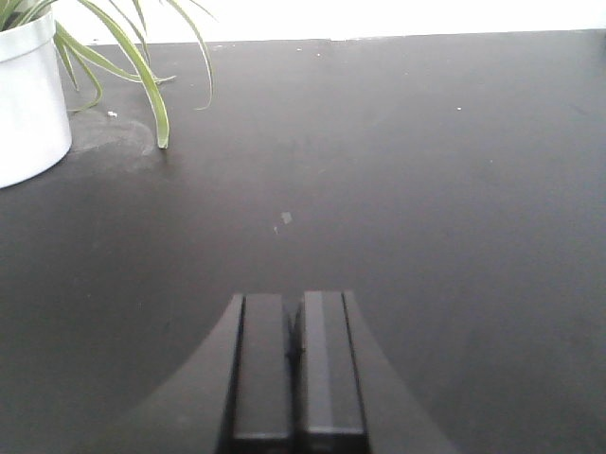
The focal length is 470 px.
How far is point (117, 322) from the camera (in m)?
0.290
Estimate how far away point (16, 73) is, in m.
0.378
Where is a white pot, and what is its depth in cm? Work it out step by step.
Location: (34, 125)
Opposite edges: (35, 20), (35, 174)
Apparent size = 174 - 20 = 154 px
Real size ≈ 13.4 cm
Distance from the camera = focal length * real size / apparent size = 470 * 13.4 / 154 = 40.9 cm
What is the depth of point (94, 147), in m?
0.474
